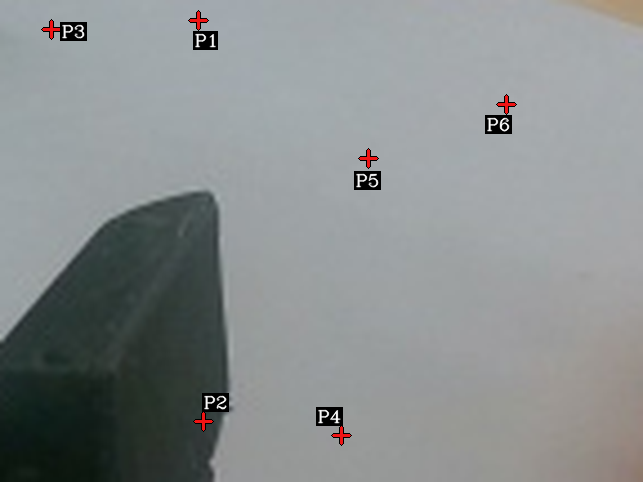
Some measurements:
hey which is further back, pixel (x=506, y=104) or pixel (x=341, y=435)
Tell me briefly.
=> Pixel (x=506, y=104) is farther.
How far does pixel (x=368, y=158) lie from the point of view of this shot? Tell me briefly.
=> Pixel (x=368, y=158) sits about 301 mm away.
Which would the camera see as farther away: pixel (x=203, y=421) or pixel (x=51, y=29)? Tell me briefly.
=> Pixel (x=51, y=29) sits farther back.
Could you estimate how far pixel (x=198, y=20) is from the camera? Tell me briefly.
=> Depth: 357 mm.
